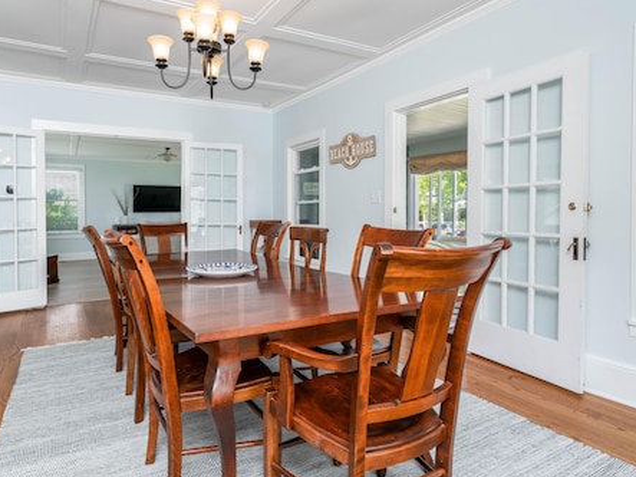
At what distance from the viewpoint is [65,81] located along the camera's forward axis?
416 centimetres

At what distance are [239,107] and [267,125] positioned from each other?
486mm

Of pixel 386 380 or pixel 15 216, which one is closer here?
pixel 386 380

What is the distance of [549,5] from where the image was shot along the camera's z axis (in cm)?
273

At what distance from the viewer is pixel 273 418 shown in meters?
1.29

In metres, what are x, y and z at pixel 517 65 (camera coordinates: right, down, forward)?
(1.30, -1.15, 2.90)

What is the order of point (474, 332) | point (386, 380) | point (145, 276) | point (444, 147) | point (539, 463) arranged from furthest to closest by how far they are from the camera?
point (444, 147) → point (474, 332) → point (539, 463) → point (386, 380) → point (145, 276)

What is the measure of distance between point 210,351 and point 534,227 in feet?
7.80

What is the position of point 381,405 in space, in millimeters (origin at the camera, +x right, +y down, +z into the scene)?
(153, 424, 1070)

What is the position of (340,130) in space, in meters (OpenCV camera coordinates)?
(0.22, -1.17, 4.46)

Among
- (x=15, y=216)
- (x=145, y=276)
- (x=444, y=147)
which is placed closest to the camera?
(x=145, y=276)

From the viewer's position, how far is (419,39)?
3.51 m

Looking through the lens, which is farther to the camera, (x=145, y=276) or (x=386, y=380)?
(x=386, y=380)

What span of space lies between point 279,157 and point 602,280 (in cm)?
391

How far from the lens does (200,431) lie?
1858mm

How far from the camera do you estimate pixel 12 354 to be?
2.79m

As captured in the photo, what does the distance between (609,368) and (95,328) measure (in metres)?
3.79

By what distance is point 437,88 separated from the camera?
134 inches

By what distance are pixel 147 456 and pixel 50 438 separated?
54 cm

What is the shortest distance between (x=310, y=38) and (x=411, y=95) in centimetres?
98

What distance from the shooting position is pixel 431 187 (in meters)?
8.84

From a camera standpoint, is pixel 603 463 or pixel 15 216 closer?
pixel 603 463

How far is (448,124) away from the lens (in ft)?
21.9
